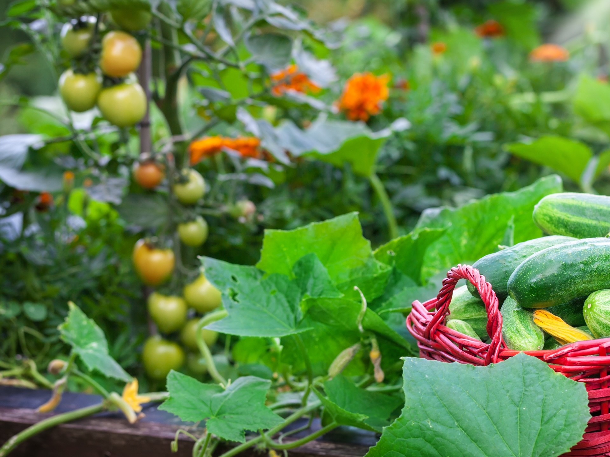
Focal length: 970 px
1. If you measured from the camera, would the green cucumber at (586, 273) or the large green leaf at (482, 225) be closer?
the green cucumber
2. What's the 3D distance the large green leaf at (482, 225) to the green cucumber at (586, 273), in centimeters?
25.2 cm
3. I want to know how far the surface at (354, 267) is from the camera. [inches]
32.2 in
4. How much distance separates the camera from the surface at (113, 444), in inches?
32.4 in
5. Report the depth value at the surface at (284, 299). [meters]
0.743 m
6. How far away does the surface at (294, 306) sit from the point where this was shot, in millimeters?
739 mm
